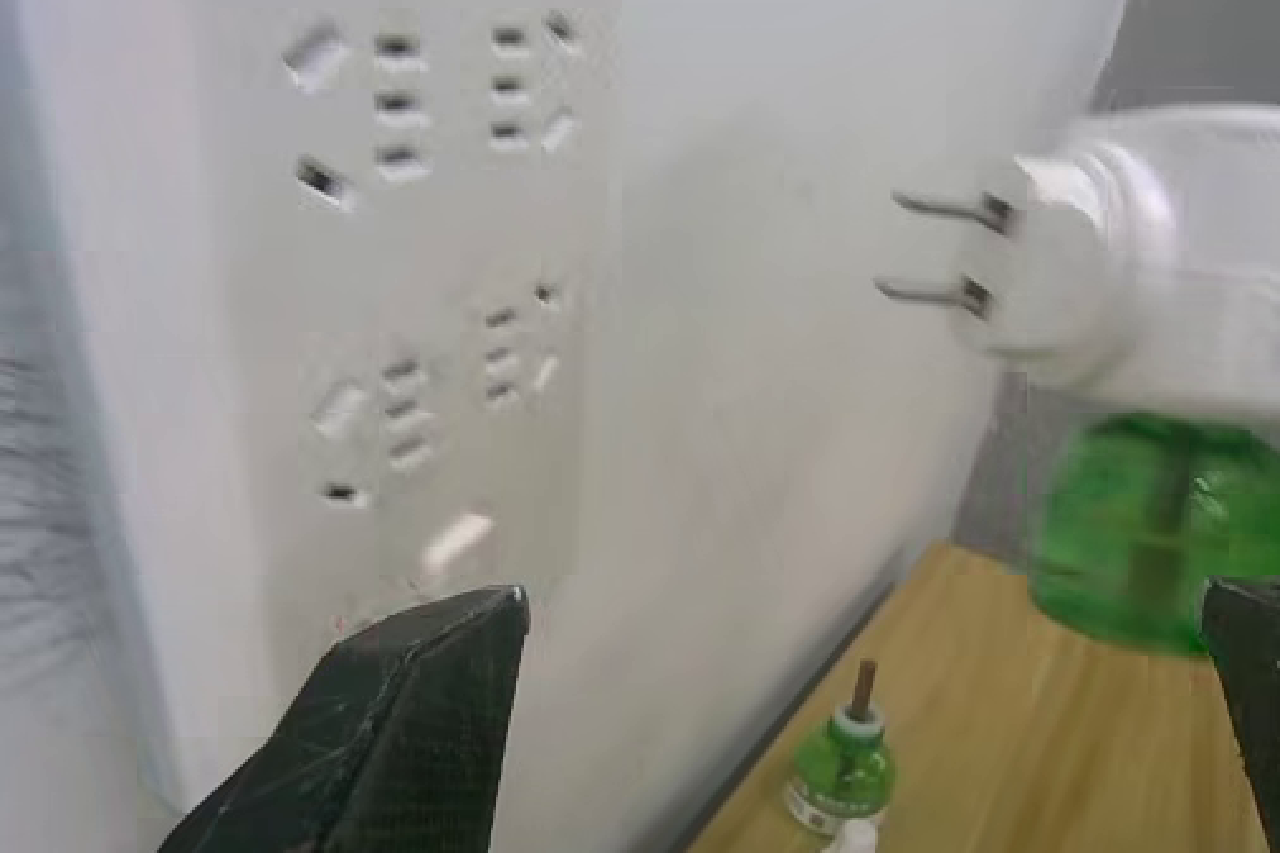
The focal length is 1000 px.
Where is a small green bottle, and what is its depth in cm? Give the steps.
Pixel: (843, 780)
Edges: (827, 833), (875, 665)
Size in the image = √((875 − 827)² + (833 − 665)²) = 175 px
Real size ≈ 7.1 cm
Distance = focal length × real size ÷ size in the image = 1000 × 7.1 ÷ 175 = 40.6 cm
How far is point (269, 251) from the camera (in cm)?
11.5
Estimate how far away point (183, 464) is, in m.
0.12
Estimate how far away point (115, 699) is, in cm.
14.5
